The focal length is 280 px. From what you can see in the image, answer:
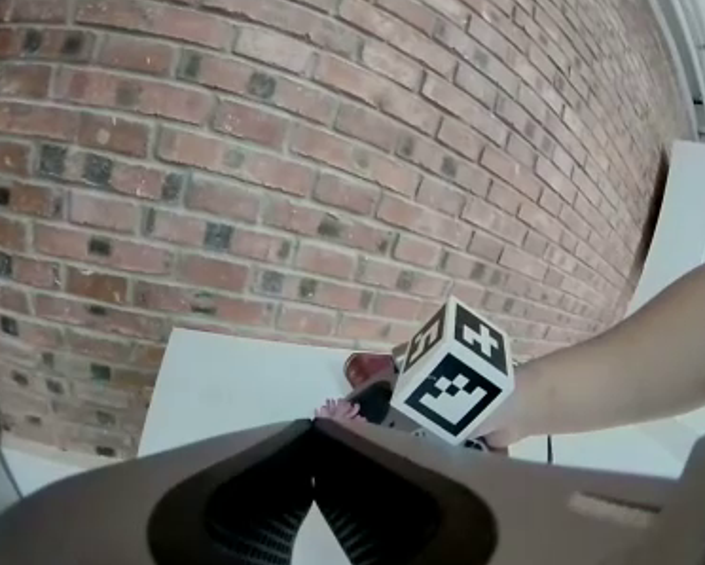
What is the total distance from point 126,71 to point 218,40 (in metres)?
0.14

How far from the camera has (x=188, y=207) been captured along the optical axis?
1.227ft

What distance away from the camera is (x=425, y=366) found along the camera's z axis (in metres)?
0.19

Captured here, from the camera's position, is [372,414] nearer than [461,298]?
Yes

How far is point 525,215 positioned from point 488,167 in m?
0.19

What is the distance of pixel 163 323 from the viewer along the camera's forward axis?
1.361 ft

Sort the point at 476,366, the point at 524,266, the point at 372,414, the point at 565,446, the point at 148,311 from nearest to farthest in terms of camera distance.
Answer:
the point at 476,366 < the point at 372,414 < the point at 148,311 < the point at 565,446 < the point at 524,266

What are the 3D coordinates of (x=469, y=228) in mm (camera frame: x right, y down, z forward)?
(253, -116, 600)

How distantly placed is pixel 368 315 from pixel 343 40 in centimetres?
49.1

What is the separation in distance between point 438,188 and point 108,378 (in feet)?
2.37

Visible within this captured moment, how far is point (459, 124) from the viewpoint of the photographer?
1.651 feet

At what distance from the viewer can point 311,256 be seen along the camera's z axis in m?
0.48

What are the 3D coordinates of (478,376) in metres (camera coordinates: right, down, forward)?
(0.088, 0.064, 0.187)

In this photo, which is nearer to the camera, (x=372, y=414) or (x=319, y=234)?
(x=372, y=414)

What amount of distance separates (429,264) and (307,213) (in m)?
0.28

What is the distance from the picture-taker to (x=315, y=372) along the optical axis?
1.514ft

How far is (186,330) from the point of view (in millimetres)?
427

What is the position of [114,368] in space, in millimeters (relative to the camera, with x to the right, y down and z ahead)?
(-425, 159, 402)

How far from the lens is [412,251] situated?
0.56m

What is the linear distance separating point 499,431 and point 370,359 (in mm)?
262

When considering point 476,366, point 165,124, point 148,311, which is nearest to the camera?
point 476,366

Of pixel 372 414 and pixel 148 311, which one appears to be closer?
pixel 372 414

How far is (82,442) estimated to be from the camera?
41.4cm
